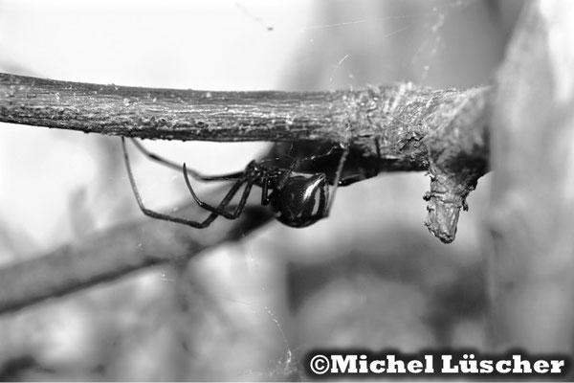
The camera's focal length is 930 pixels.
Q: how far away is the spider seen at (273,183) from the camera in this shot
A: 0.120 meters
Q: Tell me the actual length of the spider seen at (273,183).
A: 0.031 meters
